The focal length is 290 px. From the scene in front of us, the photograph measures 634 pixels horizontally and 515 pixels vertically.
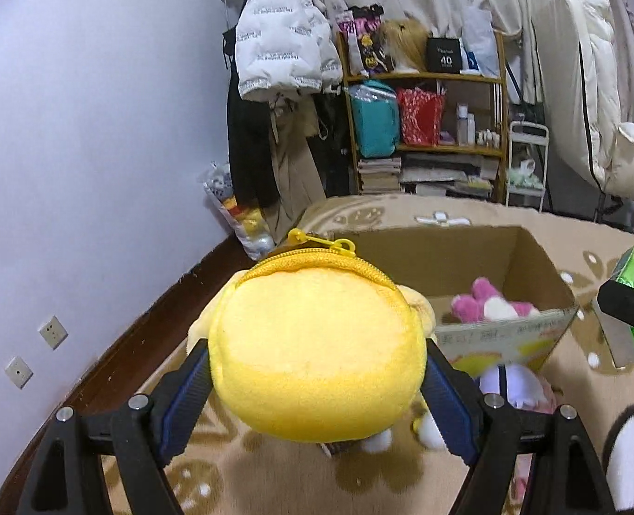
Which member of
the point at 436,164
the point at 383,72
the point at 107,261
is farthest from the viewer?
the point at 436,164

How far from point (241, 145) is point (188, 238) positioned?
466mm

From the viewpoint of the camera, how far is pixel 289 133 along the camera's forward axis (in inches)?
44.04

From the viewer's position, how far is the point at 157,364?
90.5 centimetres

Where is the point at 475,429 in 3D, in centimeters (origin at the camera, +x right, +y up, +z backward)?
(4.6, -4.9, -6.2)

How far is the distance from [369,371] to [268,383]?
3.5 cm

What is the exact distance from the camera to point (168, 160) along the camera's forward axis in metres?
1.006

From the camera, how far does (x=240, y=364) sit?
9.3 cm

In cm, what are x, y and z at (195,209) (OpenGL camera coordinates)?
(-53.6, 21.3, -117.9)

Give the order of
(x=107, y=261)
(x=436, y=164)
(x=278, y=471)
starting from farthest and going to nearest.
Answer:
(x=436, y=164) > (x=107, y=261) > (x=278, y=471)

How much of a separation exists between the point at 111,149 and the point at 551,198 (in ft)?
6.671

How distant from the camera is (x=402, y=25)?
874 mm

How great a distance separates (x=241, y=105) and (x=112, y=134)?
0.514 meters

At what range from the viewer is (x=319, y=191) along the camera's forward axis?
4.171 ft

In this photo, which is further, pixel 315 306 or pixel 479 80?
pixel 479 80

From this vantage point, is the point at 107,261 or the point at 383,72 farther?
the point at 383,72

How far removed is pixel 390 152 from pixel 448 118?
1.239 feet

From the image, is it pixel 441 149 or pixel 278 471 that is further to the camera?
pixel 441 149

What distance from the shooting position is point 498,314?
0.834ft

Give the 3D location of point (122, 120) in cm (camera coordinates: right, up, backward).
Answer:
(-70.7, 50.6, -77.7)

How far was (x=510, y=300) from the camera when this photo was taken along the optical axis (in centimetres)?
32.3

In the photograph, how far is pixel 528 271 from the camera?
0.904ft
